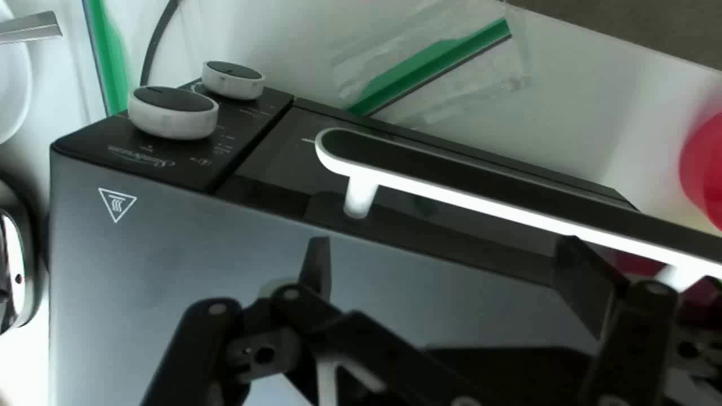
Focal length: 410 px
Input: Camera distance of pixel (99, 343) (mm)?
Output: around 204 millimeters
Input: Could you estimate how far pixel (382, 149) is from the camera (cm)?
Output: around 18.0 centimeters
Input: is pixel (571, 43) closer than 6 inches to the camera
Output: no
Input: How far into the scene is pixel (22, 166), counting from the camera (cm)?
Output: around 39.3 centimeters
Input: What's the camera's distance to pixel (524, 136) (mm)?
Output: around 365 millimeters
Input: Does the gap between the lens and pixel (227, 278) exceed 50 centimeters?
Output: no
